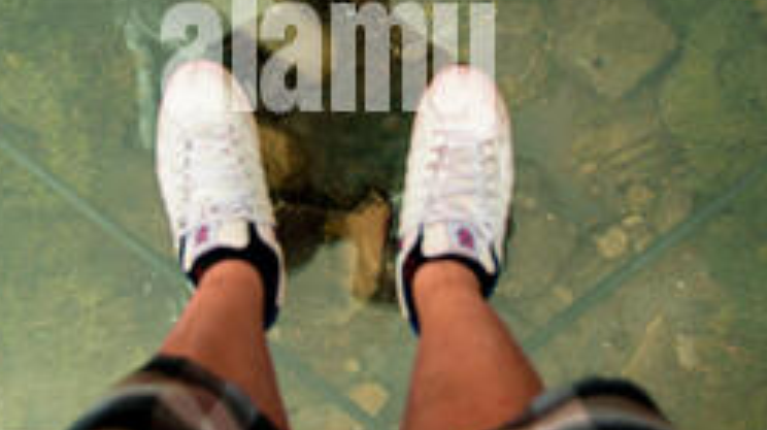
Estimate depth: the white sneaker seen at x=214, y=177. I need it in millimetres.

914 millimetres

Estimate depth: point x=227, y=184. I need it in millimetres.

912 millimetres

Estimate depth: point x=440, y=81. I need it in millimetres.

975 millimetres

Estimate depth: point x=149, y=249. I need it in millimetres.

983 millimetres

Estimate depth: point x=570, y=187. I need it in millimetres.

991 millimetres

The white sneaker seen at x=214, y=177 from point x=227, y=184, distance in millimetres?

14 millimetres

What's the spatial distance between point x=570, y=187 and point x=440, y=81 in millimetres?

188 millimetres

